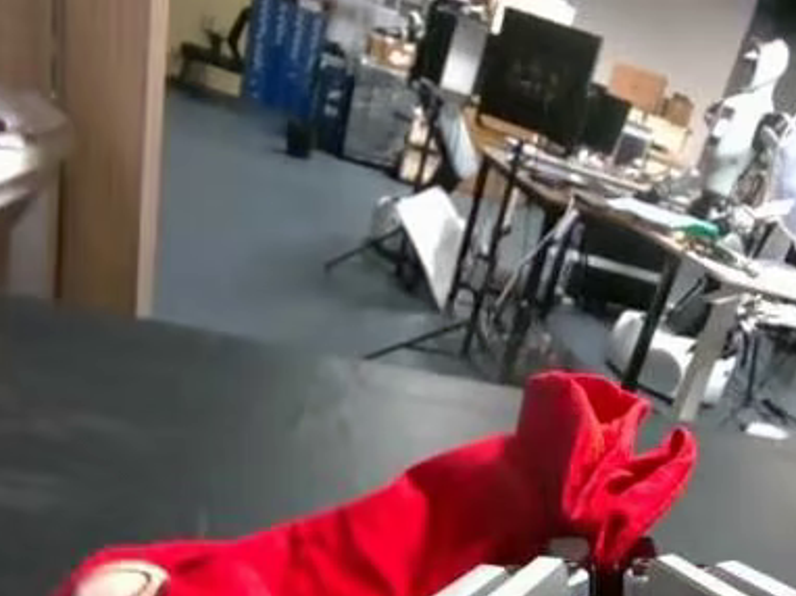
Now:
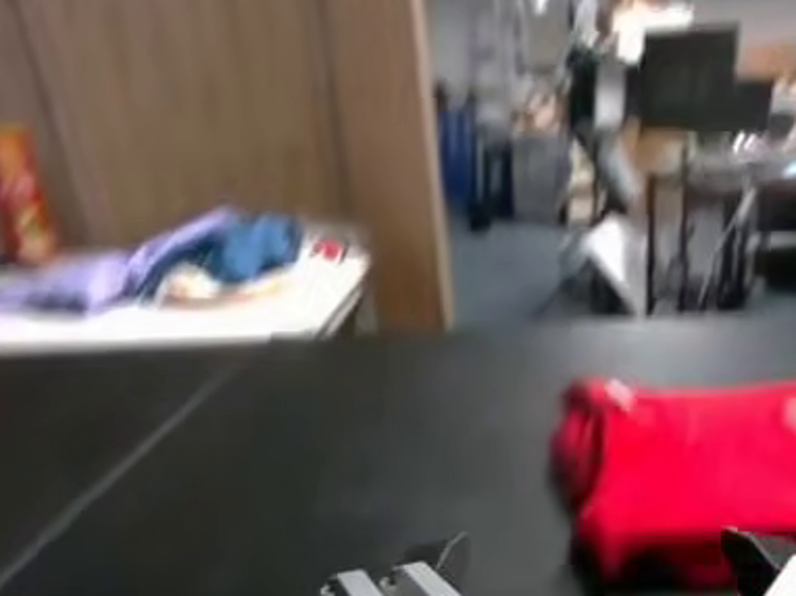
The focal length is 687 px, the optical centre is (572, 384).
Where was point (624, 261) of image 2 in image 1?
[439, 238]
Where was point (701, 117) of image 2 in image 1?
[545, 117]
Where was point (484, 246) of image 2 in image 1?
[298, 176]
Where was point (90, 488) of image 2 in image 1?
out of view
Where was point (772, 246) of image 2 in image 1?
[589, 265]
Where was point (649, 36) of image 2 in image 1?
[508, 11]
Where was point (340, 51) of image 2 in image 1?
out of view
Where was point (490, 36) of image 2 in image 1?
out of view
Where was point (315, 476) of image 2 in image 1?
out of view
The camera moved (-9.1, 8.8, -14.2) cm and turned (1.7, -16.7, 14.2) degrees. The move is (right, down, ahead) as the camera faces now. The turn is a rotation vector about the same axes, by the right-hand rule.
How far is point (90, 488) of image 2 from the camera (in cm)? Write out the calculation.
Match in image 1: out of view, so can't triangulate
Depth by eye ≈ 42.6 cm
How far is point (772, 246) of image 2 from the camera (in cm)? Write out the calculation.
Match in image 1: (589, 265)
Lens distortion: small
Corrected for the turn = (589, 265) rotated by (-1.7, 16.7, -14.2) degrees = (765, 255)
Disparity in y = 255 - 246 = 9 px, too small to triangulate
Depth by eye ≈ 405.9 cm
